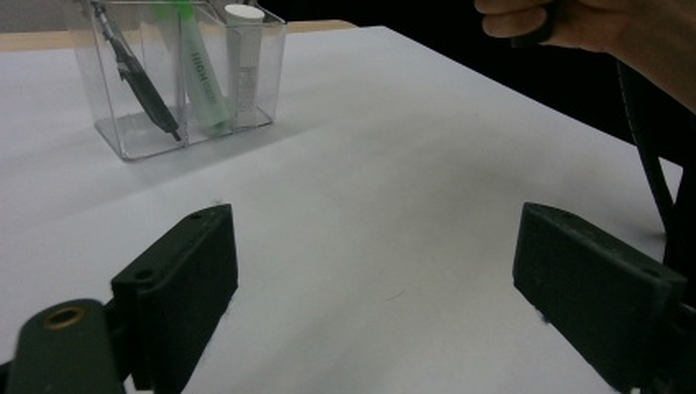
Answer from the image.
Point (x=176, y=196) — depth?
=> 22.7 centimeters
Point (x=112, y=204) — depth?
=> 21.0 centimeters
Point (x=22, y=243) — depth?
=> 17.9 centimeters
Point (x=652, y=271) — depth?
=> 6.4 centimeters
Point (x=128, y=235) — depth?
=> 19.7 centimeters
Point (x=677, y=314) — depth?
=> 6.2 centimeters
